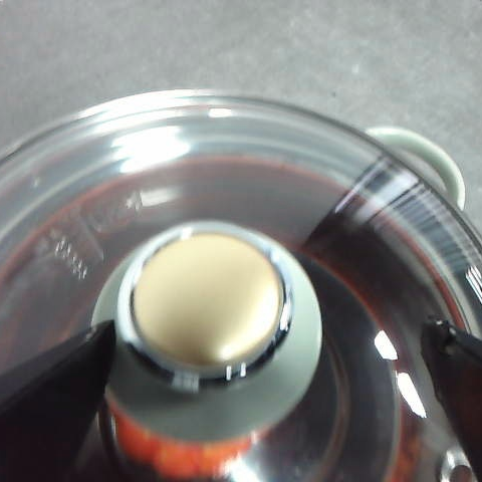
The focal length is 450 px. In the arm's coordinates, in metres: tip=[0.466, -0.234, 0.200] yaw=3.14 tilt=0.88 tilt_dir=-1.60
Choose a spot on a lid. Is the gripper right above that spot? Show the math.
Lid: at (190, 200)
Going straight down, the gripper lands at: (270, 333)
Offset right in the image ~ -0.037 m
Offset up in the image ~ 0.087 m
Image right, in the arm's axes = (cos(yaw), sin(yaw)) = (cos(3.14), sin(3.14)) = (-1.000, 0.002)
Image up, in the arm's axes = (-sin(yaw), cos(yaw)) = (-0.002, -1.000)
Move = offset right * image right + offset up * image up = -0.037 * (-1.000, 0.002) + 0.087 * (-0.002, -1.000) = (0.037, -0.087) m
Target = tip + move = (0.466, -0.234) + (0.037, -0.087) = (0.503, -0.321) m
Length of the move = sqrt(0.037**2 + (-0.087)**2) = 0.095 m
Lined up (within 0.02 m)? 0.095 >= 0.02, so no
